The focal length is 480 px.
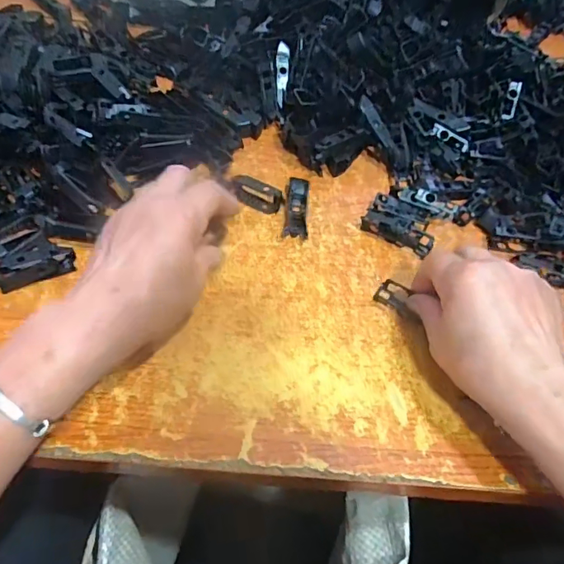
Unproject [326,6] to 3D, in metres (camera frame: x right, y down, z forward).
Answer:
(0.050, -0.308, 0.535)

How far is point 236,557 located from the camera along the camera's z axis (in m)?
0.597

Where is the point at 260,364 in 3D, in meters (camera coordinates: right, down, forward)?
(-0.015, 0.057, 0.331)

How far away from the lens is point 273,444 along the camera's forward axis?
298 millimetres

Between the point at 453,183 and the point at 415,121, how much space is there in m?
0.073

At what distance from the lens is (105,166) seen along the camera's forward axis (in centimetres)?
39.5

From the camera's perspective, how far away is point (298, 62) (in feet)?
1.558

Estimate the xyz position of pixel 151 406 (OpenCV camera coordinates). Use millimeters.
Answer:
(-84, 80, 307)

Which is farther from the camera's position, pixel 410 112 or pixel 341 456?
pixel 410 112

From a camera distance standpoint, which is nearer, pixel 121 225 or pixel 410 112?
pixel 121 225

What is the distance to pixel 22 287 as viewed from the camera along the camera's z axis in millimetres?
347

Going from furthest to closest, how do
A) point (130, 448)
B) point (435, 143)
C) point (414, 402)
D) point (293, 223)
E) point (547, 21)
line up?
point (547, 21) > point (435, 143) > point (293, 223) > point (414, 402) > point (130, 448)

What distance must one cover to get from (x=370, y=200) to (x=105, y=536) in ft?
1.151

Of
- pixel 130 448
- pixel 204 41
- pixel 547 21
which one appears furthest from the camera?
pixel 547 21

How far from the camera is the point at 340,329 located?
13.92 inches

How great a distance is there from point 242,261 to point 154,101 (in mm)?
199

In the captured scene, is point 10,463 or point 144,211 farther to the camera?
point 144,211

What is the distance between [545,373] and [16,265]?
0.346 metres

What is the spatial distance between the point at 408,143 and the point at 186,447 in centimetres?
34.2

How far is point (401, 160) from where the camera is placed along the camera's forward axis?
45.9 cm

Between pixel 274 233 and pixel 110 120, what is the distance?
0.163 meters

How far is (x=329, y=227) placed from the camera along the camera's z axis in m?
0.415

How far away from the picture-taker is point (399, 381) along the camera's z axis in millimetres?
332
